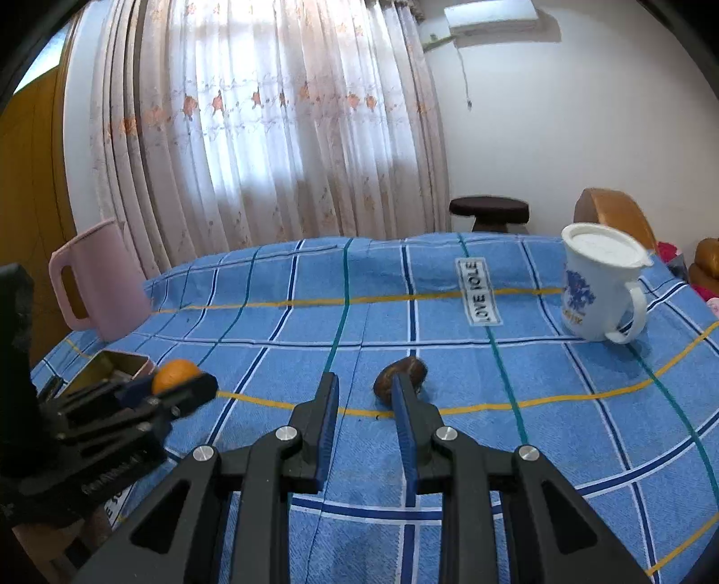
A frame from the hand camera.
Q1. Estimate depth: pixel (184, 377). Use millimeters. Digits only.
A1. 140

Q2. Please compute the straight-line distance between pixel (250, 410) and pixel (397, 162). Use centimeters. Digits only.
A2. 198.5

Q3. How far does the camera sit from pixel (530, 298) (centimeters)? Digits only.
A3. 27.8

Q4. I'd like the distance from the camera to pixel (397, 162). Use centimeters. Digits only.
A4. 178.8

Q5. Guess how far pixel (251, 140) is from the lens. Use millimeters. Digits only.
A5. 1028

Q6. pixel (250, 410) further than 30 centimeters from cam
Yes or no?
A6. No

